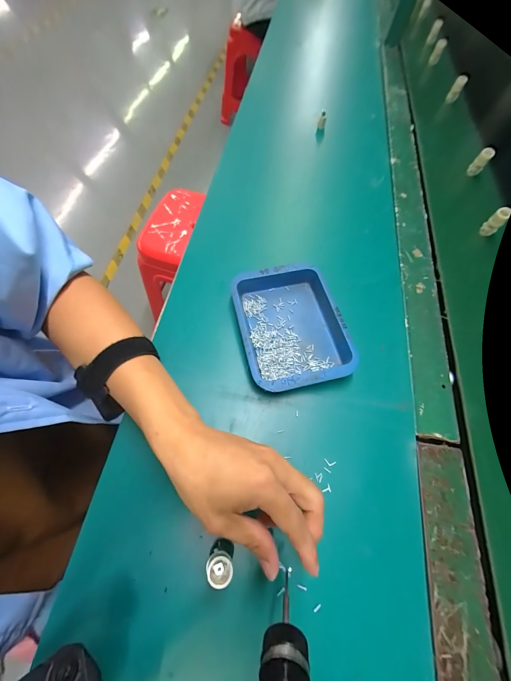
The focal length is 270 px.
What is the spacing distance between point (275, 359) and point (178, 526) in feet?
0.631

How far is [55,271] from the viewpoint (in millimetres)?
240

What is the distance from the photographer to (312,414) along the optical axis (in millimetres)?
295

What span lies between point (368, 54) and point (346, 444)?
0.982 meters

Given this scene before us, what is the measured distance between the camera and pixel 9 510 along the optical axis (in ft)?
0.771

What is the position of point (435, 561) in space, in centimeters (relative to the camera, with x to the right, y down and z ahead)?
(16.0, 19.7, 24.2)

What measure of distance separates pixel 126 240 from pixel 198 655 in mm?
1385

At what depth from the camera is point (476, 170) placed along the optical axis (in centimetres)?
49.2

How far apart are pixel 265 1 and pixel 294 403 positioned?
179.8 cm

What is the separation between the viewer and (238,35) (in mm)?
1156

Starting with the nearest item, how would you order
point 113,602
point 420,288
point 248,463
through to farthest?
point 248,463 < point 113,602 < point 420,288

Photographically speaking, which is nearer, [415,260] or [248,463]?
[248,463]

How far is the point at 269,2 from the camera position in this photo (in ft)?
3.929

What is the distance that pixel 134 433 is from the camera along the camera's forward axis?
0.279 m

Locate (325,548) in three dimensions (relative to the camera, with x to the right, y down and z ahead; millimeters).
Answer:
(64, 188, 247)

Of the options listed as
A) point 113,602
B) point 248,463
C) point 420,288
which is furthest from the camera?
point 420,288

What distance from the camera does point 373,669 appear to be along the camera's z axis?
0.214 metres

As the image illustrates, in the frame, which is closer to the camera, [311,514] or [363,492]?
[311,514]

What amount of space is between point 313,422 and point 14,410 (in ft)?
0.836

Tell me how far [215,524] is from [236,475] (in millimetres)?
37

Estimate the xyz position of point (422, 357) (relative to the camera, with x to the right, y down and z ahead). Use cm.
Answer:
(20.4, 2.0, 33.2)

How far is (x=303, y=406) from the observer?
0.978 feet

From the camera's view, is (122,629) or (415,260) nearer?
(122,629)
